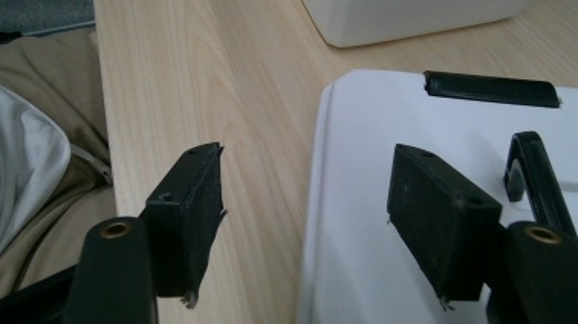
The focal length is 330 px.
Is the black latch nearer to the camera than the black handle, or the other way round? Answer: the black handle
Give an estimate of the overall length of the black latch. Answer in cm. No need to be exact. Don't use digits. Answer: seven centimetres
